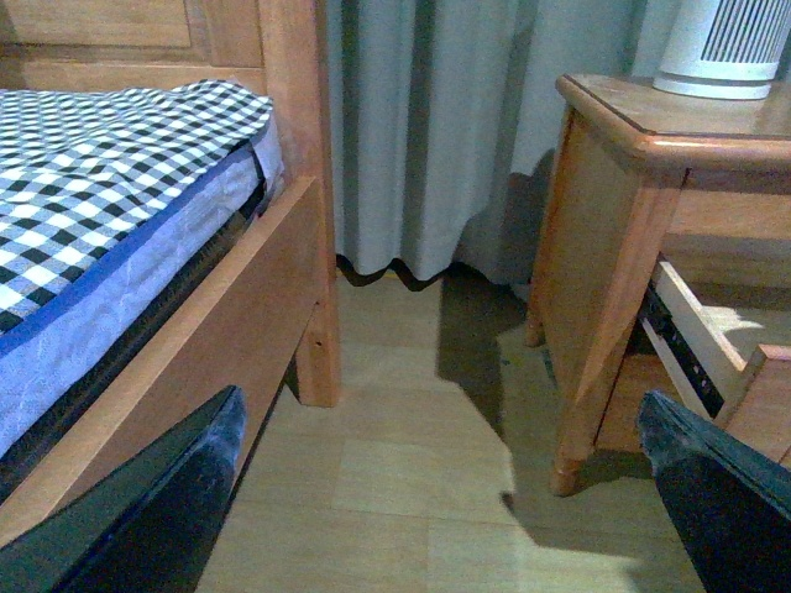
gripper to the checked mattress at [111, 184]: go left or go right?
That's left.
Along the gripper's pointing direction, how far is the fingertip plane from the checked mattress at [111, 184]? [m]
0.22 m along the approach axis.
